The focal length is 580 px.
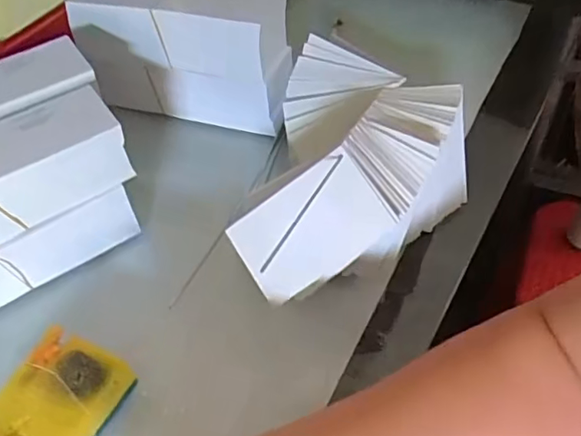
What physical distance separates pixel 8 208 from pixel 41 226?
0.115 ft

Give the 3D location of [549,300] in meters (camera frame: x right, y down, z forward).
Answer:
(0.143, 0.046, 0.328)

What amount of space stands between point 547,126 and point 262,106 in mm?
589

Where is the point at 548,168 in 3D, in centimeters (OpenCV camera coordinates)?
(44.9, -8.6, 103.4)

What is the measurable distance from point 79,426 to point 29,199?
6.41 inches

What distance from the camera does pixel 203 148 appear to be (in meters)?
0.587

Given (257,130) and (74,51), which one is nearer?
(74,51)

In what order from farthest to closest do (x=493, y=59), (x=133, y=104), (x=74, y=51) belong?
(x=493, y=59) → (x=133, y=104) → (x=74, y=51)

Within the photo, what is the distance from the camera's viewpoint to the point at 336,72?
527 millimetres

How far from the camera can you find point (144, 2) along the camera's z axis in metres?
0.543

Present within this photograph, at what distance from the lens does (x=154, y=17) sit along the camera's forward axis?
0.518m

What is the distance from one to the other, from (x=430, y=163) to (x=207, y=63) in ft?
0.773

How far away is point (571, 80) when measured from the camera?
0.849m

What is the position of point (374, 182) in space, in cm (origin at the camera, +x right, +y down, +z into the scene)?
(5.5, -2.4, 39.0)

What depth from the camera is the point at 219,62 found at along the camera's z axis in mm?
528

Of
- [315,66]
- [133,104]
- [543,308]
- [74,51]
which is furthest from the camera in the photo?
[133,104]

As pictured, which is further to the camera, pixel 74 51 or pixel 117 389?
pixel 74 51

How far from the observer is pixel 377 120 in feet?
1.439

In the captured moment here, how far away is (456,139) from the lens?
0.453 metres

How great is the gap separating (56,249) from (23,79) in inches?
5.37

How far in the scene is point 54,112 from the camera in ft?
1.414

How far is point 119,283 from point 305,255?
0.597ft

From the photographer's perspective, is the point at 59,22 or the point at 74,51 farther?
the point at 59,22
